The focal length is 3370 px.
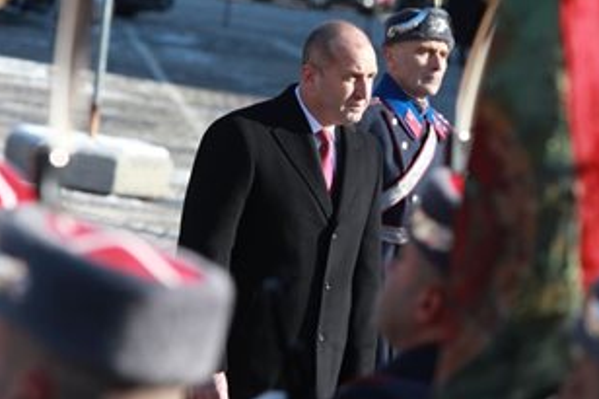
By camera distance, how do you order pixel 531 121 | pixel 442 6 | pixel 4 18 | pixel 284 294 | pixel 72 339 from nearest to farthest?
pixel 72 339 → pixel 531 121 → pixel 284 294 → pixel 442 6 → pixel 4 18

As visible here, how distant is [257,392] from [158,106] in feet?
65.7

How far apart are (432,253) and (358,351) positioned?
3.99m

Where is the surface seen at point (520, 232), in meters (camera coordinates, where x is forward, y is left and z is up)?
(5.78, -0.38, -0.06)

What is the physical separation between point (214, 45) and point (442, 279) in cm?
3614

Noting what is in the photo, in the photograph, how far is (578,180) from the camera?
5.77 m

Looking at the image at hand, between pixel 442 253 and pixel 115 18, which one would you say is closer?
pixel 442 253

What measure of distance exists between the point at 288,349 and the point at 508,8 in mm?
1211

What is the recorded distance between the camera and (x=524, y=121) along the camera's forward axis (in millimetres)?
5762

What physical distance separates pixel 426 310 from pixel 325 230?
12.1ft

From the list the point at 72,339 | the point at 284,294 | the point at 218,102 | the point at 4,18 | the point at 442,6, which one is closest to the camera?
the point at 72,339

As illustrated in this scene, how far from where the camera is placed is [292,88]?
1052 cm

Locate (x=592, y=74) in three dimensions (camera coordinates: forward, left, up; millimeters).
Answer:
(5824, -506, 215)

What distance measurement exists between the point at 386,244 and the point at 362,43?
1.13 metres

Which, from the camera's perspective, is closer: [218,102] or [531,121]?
[531,121]

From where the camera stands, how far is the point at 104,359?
4.81 m

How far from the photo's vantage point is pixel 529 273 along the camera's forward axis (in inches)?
228

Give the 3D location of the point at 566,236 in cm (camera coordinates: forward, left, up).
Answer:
(576, -46, -6)

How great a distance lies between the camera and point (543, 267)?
578 centimetres

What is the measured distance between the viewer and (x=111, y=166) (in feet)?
67.9

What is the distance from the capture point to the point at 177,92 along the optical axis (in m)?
32.4

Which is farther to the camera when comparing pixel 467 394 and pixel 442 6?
pixel 442 6

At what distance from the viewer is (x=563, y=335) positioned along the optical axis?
5838 mm
